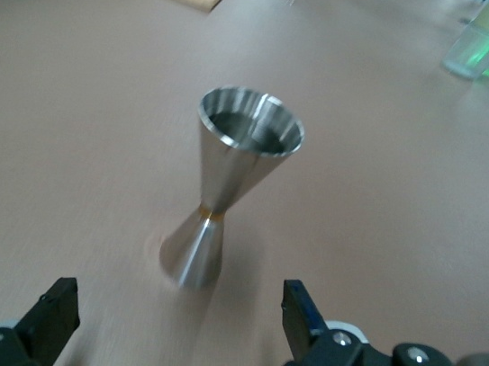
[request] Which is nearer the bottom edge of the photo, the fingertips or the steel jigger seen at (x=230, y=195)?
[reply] The fingertips.
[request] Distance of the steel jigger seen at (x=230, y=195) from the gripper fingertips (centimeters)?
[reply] 4.9 cm.
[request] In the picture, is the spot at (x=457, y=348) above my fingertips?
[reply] No.
